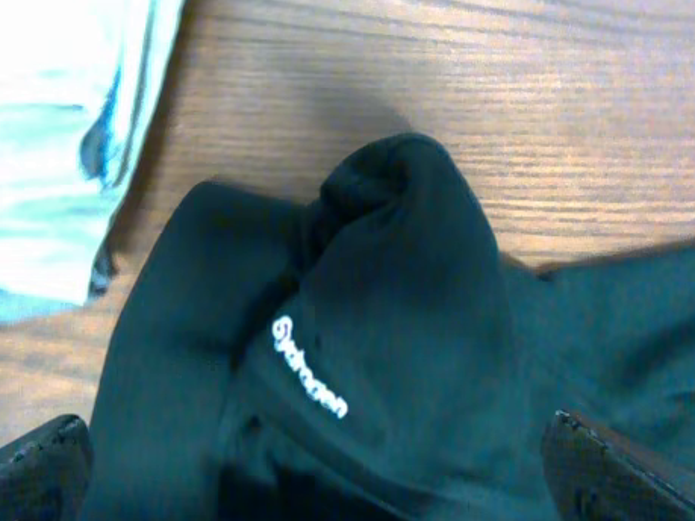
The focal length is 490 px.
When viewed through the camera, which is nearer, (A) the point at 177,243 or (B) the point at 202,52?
(A) the point at 177,243

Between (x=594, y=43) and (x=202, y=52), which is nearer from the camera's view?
(x=202, y=52)

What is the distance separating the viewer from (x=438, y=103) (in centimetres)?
28.4

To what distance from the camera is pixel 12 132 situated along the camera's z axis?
18.0 cm

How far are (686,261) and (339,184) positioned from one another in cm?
19.7

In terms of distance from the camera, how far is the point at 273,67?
277mm

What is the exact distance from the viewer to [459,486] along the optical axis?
21.9cm

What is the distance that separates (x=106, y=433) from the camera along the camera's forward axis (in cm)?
21.3

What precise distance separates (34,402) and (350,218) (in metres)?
0.173

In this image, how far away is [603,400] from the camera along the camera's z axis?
0.828ft

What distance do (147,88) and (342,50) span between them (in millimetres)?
121

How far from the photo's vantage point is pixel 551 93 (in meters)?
0.296

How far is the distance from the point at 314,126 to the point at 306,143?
0.011 meters

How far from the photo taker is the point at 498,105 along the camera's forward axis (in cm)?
28.9

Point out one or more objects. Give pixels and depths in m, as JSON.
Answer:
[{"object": "white logo", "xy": [300, 367], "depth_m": 0.216}]

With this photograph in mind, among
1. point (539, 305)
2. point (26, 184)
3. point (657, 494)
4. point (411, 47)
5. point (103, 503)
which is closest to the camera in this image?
point (657, 494)

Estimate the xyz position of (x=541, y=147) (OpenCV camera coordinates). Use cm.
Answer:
(11.0, -6.4, 28.6)

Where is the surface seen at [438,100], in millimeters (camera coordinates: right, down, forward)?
(52, -91, 285)
